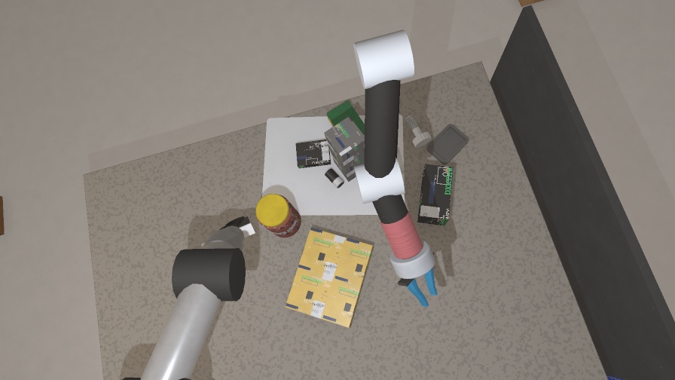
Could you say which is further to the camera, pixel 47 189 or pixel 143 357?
pixel 47 189

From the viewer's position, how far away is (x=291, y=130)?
125.6cm

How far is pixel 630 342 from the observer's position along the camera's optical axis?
39.70 inches

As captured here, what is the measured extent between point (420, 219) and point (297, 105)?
108.9cm

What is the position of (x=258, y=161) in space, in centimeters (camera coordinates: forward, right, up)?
(124.2, -21.9, 7.8)

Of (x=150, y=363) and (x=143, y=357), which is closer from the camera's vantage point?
(x=150, y=363)

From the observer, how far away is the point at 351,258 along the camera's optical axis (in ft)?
3.568

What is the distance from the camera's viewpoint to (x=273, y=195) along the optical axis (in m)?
1.052

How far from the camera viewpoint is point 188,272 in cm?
71.0

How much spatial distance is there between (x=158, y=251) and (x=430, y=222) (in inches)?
28.31

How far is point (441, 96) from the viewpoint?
4.054ft

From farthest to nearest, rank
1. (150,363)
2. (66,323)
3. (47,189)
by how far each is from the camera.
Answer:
(47,189)
(66,323)
(150,363)

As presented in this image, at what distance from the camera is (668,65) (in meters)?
1.890

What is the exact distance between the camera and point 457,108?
1221 mm

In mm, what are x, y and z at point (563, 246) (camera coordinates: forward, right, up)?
(1213, 609, -153)

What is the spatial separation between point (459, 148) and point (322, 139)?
14.18 inches

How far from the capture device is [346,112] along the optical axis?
1215 mm

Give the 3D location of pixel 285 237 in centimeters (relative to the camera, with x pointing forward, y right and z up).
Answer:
(116.3, -13.3, -12.1)

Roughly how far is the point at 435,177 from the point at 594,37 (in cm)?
138.3

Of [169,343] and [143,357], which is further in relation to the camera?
[143,357]

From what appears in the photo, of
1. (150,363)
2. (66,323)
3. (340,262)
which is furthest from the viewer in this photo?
(66,323)

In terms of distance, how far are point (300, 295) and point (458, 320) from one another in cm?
38.2

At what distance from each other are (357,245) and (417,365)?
0.314m
